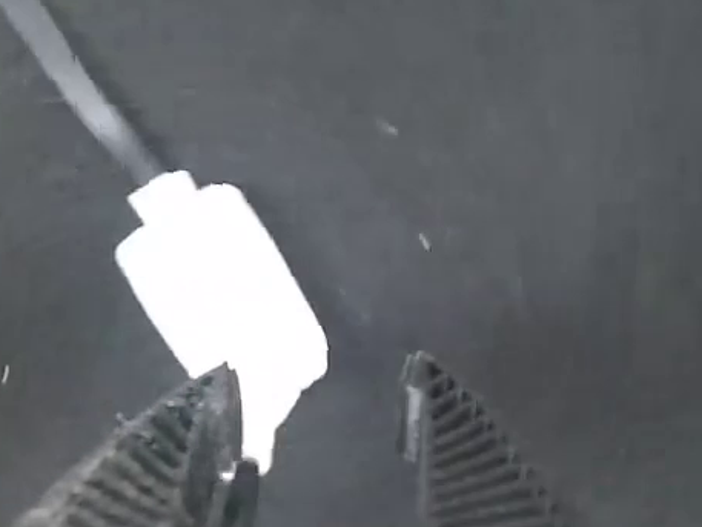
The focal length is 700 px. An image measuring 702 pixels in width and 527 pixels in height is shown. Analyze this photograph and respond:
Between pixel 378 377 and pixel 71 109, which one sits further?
pixel 378 377

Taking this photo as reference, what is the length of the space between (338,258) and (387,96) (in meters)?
0.039

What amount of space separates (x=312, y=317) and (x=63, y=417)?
0.070 metres

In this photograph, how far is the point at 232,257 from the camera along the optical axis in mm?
165

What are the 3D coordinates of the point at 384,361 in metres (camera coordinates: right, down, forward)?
(0.009, 0.025, 0.178)

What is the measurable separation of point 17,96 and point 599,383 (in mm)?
157

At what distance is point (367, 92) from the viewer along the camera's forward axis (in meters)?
0.160

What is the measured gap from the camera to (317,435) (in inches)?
7.16

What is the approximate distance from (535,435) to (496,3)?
10.7 cm

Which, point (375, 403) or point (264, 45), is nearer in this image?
point (264, 45)

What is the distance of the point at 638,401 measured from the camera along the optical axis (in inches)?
7.35

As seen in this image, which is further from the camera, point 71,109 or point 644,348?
point 644,348

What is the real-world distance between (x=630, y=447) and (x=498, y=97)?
0.323ft

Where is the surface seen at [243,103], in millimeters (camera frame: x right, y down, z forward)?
(-24, -36, 158)

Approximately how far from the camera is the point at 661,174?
0.172m

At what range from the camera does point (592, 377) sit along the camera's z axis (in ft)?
0.603

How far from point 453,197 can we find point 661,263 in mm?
54

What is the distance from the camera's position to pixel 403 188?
167mm

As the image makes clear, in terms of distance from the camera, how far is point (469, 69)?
0.529 ft

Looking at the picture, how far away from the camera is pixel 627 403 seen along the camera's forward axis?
0.612 ft

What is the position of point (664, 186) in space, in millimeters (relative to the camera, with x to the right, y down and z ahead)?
(73, -18, 173)
